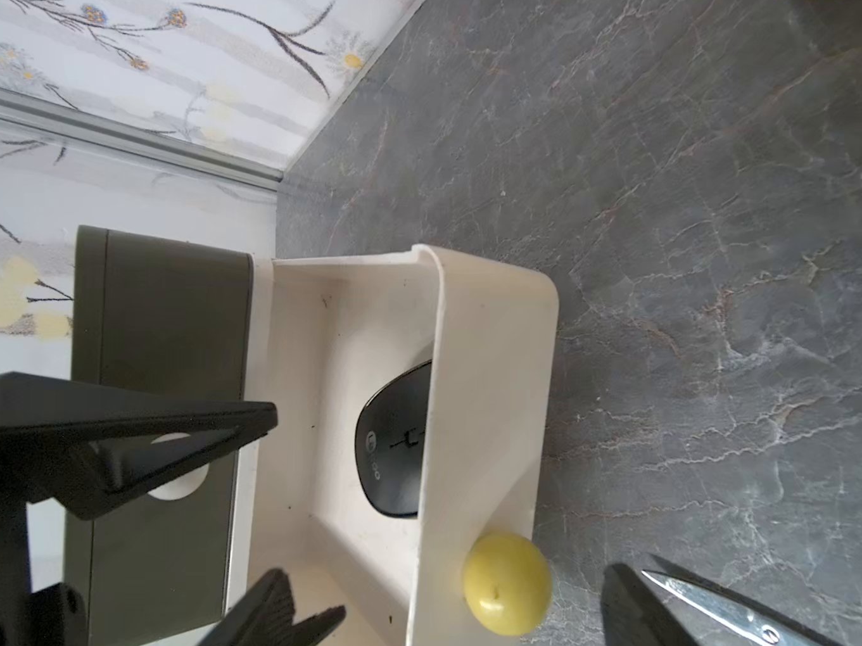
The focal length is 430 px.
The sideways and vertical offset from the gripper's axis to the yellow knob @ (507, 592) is 20 millimeters right and 29 millimeters down.
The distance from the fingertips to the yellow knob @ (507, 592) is 42 millimeters.
